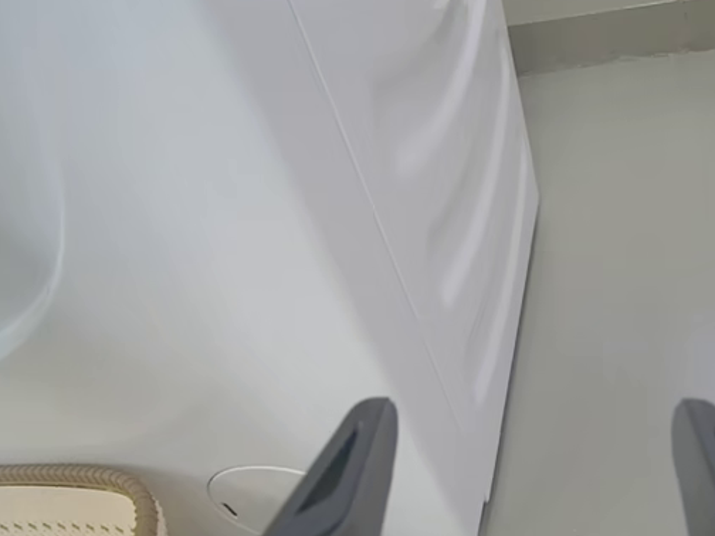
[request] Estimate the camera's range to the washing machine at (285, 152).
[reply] It's 25.4 cm away.
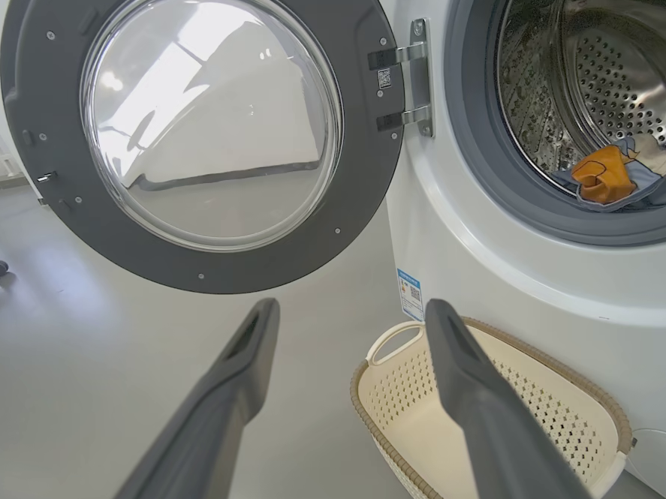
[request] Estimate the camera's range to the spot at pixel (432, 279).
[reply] It's 56.3 cm away.
